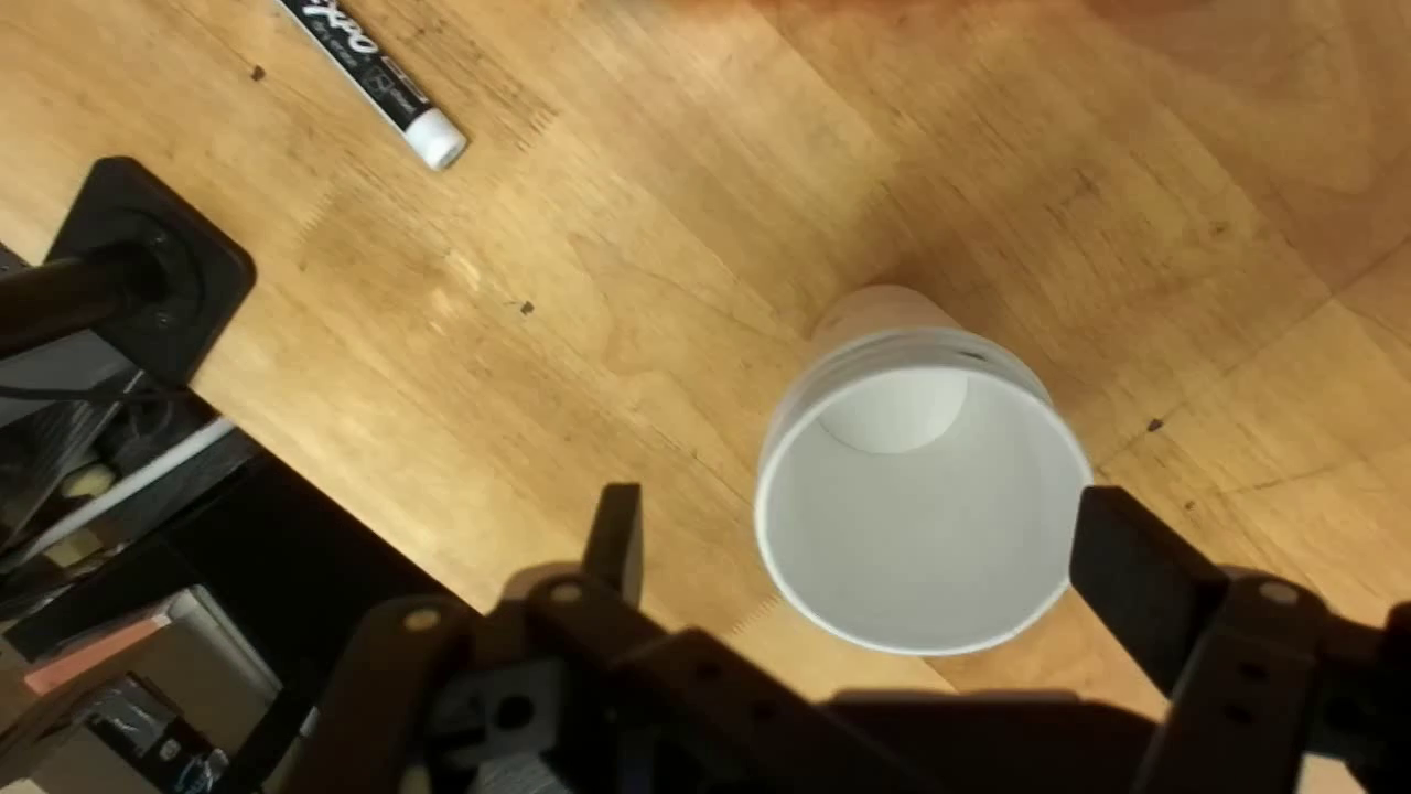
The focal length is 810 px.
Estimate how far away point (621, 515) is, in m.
0.14
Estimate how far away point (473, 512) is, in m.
0.40
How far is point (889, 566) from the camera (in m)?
0.26
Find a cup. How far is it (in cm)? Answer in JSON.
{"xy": [923, 461], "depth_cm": 31.3}
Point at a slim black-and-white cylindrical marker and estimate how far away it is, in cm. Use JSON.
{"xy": [375, 73], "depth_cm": 30.3}
